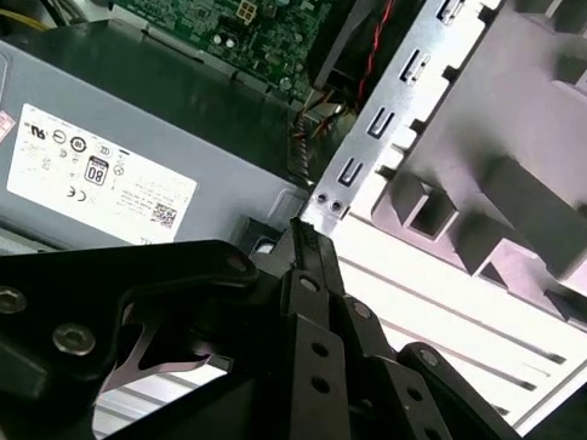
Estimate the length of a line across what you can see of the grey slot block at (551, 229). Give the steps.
True size ≈ 3.0 cm
Opposite edges: (535, 250), (569, 208)
Apparent size = √((569 - 535)² + (250 - 208)²) = 54 px
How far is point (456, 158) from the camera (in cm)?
35.3
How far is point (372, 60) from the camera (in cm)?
17.7
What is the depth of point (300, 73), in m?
0.316
